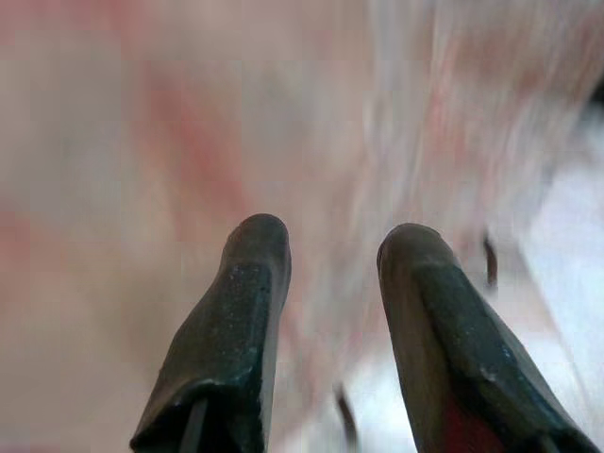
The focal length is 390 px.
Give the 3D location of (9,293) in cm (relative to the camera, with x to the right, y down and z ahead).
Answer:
(-9.0, 2.0, 11.5)

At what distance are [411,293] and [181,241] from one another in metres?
0.106

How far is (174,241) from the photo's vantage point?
0.149 metres

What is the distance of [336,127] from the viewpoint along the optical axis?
187 mm

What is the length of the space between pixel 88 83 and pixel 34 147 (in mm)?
22

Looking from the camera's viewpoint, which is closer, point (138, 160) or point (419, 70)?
point (138, 160)

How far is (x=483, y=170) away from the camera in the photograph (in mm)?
427

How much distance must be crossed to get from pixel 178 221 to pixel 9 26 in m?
0.077

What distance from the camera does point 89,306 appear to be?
0.453 feet

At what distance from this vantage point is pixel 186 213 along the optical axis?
146 mm

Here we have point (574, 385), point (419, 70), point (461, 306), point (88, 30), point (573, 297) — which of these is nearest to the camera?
point (461, 306)

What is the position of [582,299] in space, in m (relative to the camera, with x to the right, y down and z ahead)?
(0.647, 0.166, 0.886)

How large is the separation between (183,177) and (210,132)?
0.74 inches

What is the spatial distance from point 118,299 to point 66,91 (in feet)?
0.264

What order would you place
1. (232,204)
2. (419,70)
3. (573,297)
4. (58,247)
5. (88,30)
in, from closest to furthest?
(88,30) → (58,247) → (232,204) → (419,70) → (573,297)

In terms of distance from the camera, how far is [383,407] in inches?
29.54

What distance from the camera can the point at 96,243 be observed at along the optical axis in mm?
126

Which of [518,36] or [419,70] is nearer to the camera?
[419,70]

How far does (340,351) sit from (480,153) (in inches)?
10.14

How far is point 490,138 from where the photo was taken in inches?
14.97

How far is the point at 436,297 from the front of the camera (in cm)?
6.6

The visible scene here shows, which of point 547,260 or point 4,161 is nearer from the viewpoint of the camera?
point 4,161

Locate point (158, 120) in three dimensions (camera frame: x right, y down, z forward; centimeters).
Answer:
(-4.6, -3.4, 11.8)
